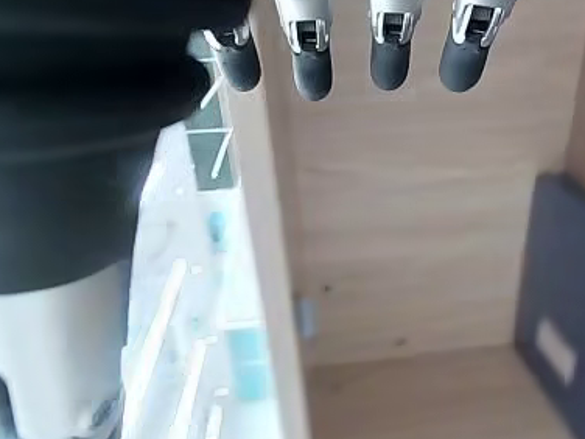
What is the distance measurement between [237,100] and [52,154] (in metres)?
0.17

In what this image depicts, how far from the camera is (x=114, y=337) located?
7.8 cm

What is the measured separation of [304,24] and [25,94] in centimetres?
11.9

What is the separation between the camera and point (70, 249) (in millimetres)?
63

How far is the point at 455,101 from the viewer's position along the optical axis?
573 millimetres

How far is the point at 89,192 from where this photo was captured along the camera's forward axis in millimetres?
62

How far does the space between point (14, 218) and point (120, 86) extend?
0.064 ft

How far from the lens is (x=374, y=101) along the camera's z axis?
1.845 feet

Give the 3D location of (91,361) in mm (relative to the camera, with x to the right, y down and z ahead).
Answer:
(-30, 21, 75)

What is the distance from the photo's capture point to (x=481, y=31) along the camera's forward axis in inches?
6.04

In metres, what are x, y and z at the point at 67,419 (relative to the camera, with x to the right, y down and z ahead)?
(-0.035, 0.030, 0.077)

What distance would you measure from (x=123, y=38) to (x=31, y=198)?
0.069 feet

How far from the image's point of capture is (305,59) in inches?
6.88

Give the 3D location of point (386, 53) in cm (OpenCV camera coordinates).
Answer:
(3.5, -6.3, 18.4)

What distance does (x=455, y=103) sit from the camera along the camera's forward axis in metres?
0.57

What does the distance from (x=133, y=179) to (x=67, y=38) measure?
2.4 centimetres

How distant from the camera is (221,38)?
14.6 cm
